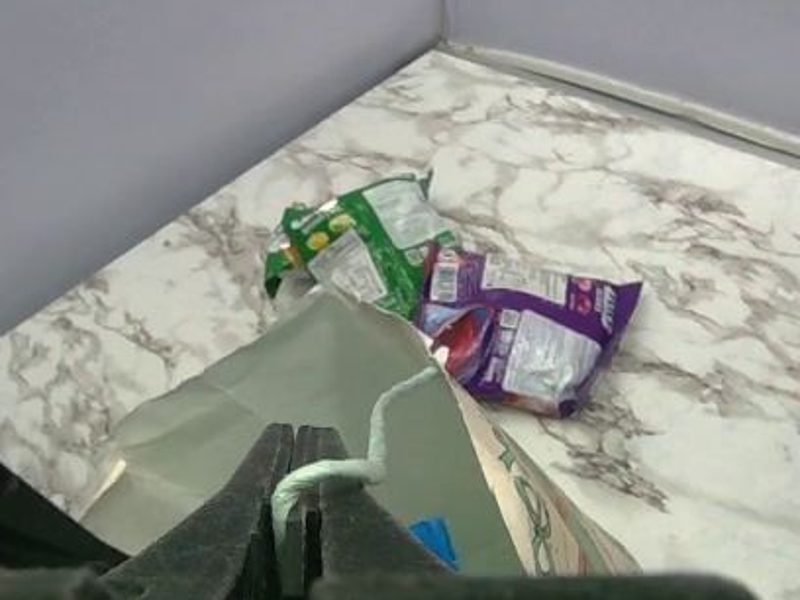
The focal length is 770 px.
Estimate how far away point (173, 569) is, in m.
0.079
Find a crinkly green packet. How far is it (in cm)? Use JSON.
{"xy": [361, 244], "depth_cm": 58.5}
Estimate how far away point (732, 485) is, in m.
0.460
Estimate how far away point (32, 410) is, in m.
0.661
